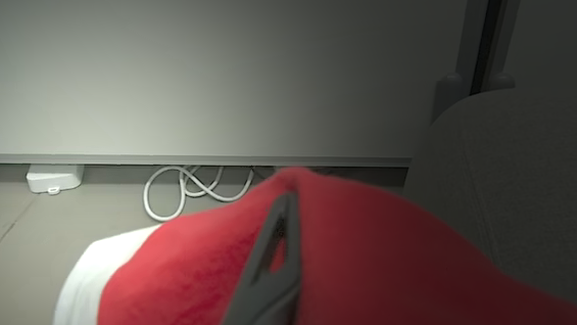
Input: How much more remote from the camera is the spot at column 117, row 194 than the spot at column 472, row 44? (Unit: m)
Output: The spot at column 117, row 194 is farther by 0.198 metres.
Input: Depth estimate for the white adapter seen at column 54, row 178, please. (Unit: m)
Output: Looks like 0.947 metres.
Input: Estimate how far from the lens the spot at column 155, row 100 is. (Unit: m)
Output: Roughly 0.838 metres from the viewpoint.
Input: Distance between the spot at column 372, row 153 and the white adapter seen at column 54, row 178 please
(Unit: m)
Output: The distance is about 0.588 metres.
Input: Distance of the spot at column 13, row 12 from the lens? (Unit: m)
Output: Depth: 0.768 metres.
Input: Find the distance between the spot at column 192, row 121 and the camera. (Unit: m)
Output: Roughly 0.854 metres.
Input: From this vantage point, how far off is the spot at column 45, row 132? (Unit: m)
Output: Depth: 0.893 metres.
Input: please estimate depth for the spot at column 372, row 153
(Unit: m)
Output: It's roughly 0.866 metres from the lens.
